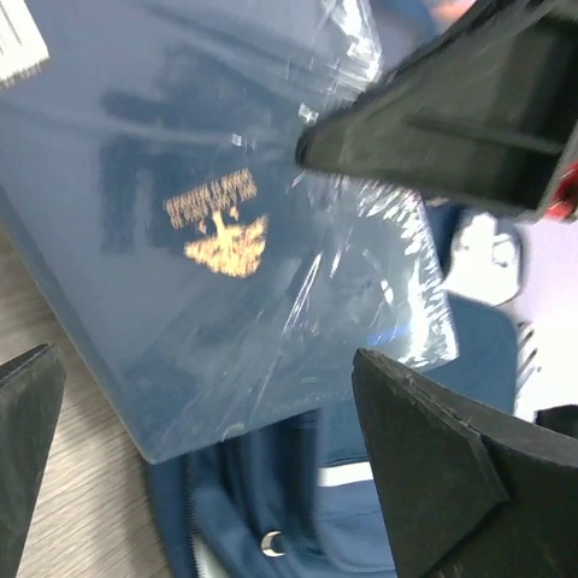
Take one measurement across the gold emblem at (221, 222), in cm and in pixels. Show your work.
Actual span ≈ 3.9 cm
Edges: (206, 184), (242, 277)
Span in the image = sqrt((242 - 206)^2 + (277 - 184)^2) = 100 px
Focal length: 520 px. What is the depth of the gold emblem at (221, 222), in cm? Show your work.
Depth = focal length * actual span / span in the image = 520 * 3.9 / 100 = 20.3 cm
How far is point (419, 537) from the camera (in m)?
0.097
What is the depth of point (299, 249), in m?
0.203
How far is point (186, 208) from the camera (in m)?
0.194
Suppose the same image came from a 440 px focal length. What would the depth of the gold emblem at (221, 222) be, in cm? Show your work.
Depth = focal length * actual span / span in the image = 440 * 3.9 / 100 = 17.2 cm
